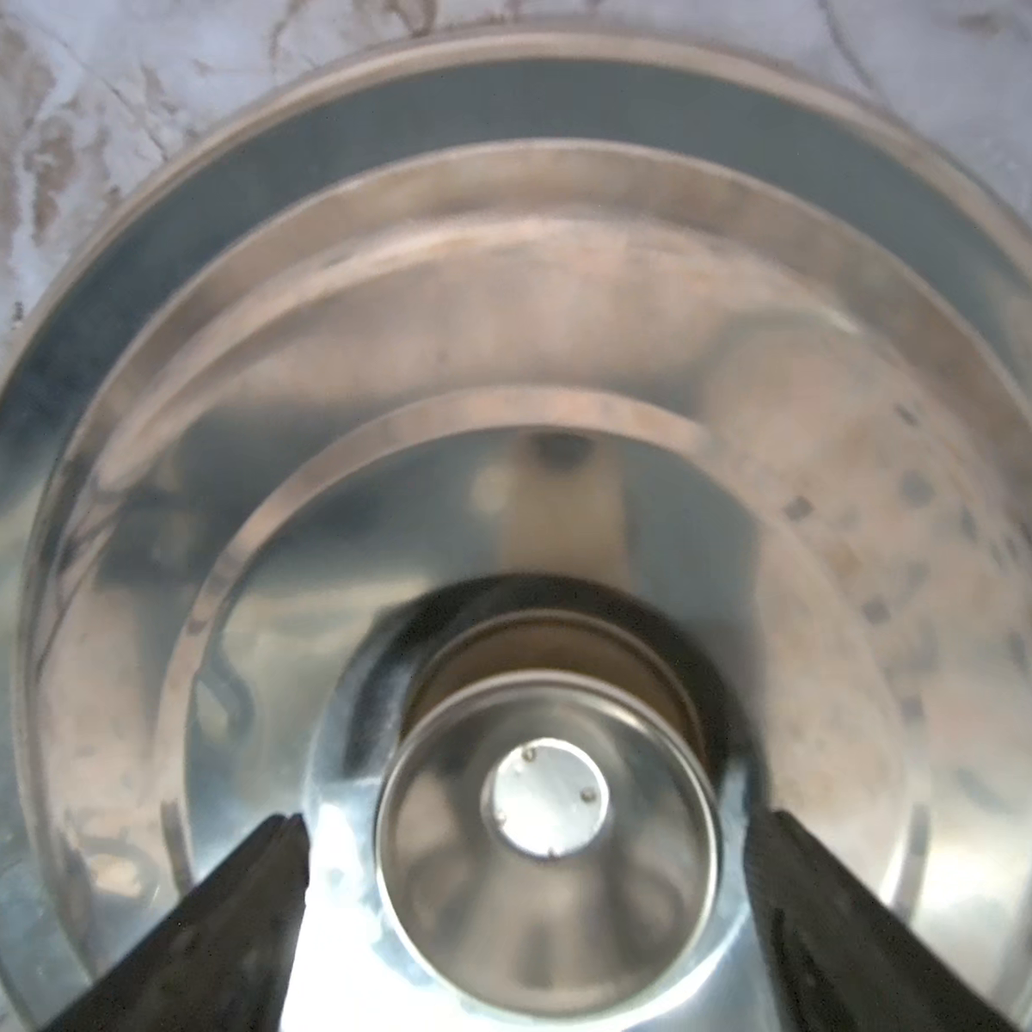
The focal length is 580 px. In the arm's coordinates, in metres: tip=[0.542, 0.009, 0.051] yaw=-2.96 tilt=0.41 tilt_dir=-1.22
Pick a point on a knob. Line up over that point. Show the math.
Knob: at (550, 850)
Going straight down, the gripper lands at: (540, 808)
Offset right in the image ≈ 0.002 m
Offset up in the image ≈ -0.009 m
Image right, in the arm's axes = (cos(yaw), sin(yaw)) = (cos(-2.96), sin(-2.96)) = (-0.984, -0.181)
Image up, in the arm's axes = (-sin(yaw), cos(yaw)) = (0.181, -0.984)
Move = offset right · image right + offset up · image up = 0.002 · (-0.984, -0.181) + (-0.009) · (0.181, -0.984) = (-0.004, 0.008) m
Goal = tip + move = (0.542, 0.009) + (-0.004, 0.008) = (0.538, 0.017) m
Distance to move = √((-0.004)² + 0.008²) = 0.009 m
Already lined up (within 0.02 m)? 0.009 < 0.02, so yes
